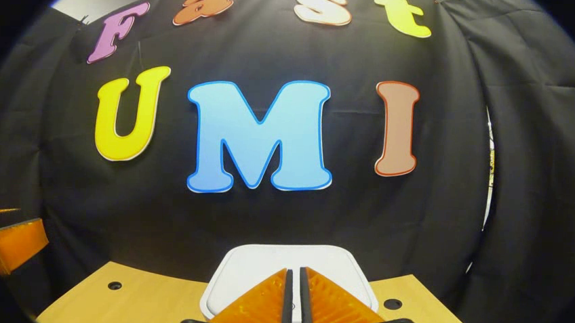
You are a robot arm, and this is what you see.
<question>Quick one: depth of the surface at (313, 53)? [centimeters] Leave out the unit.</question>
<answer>52.8</answer>
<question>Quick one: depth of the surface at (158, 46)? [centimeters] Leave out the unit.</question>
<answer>50.9</answer>
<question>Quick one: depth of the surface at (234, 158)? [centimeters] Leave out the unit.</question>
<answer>48.7</answer>
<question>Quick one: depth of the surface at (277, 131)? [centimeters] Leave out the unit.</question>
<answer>49.7</answer>
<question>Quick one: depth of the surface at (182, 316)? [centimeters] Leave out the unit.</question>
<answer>37.6</answer>
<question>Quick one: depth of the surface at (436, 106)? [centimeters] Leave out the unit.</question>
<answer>54.2</answer>
